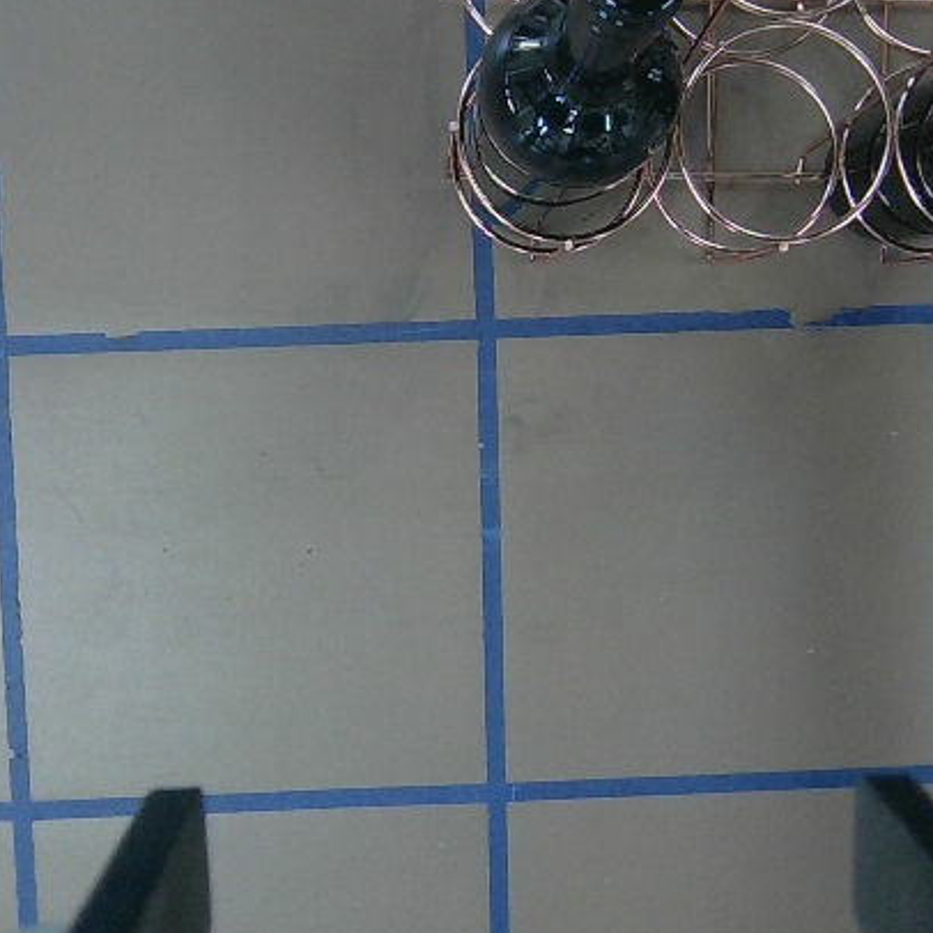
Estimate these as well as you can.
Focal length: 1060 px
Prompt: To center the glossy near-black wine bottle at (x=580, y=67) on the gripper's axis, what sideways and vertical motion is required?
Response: Move the gripper 30 millimetres to the right and 150 millimetres up.

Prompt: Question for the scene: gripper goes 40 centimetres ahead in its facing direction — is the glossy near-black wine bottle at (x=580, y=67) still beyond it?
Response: no

